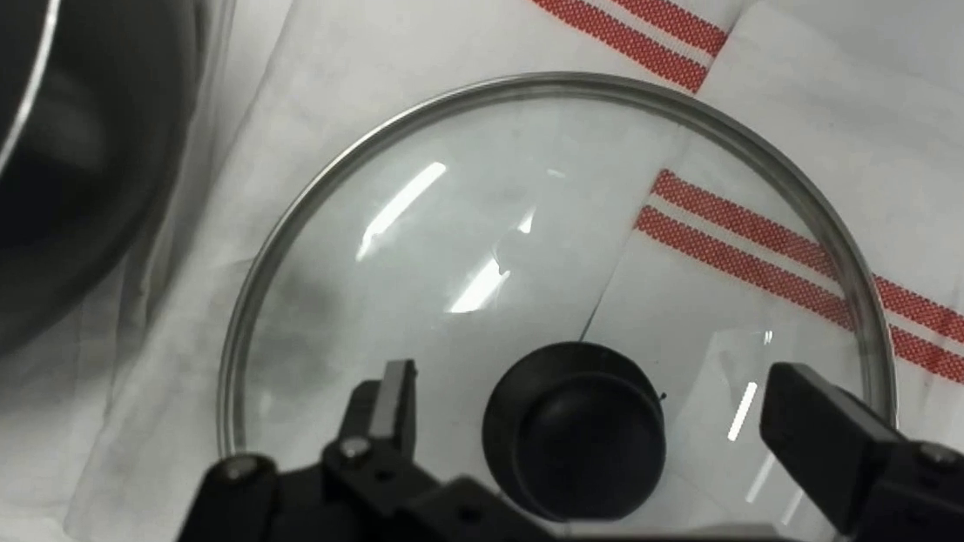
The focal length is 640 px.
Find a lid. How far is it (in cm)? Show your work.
Pixel: (475, 252)
Edge pixels: (272, 231), (892, 374)
Span in pixels = √((892 − 272)² + (374 − 231)²) = 636 px
Physical span ≈ 24.3 cm
Depth = focal length × physical span / span in pixels = 640 × 24.3 / 636 = 24.5 cm
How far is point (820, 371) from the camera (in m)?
0.251
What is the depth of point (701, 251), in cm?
24.8
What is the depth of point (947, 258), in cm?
24.9
